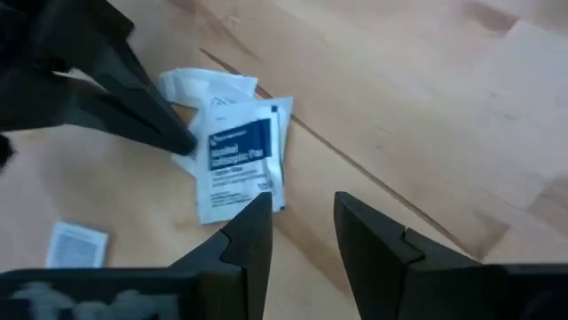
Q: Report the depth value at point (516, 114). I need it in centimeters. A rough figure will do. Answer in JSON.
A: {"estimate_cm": 11}
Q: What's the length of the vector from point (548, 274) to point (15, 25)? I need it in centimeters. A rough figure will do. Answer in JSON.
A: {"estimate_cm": 17}
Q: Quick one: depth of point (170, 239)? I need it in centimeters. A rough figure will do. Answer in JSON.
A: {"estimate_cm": 15}
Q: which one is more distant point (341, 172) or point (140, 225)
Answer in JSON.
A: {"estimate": "point (140, 225)"}
